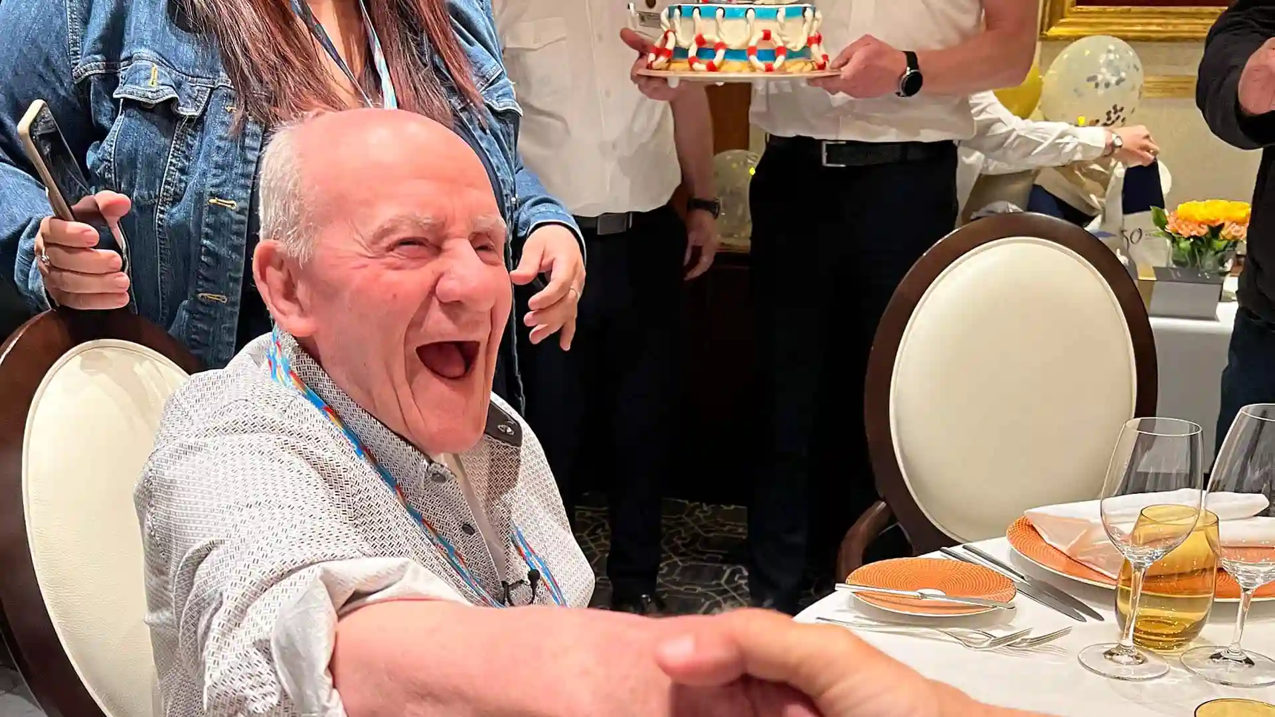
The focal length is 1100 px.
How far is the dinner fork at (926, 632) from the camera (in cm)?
109.9
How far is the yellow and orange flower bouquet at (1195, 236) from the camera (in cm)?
275.4
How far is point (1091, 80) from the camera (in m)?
3.119
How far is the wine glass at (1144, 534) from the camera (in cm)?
107.5
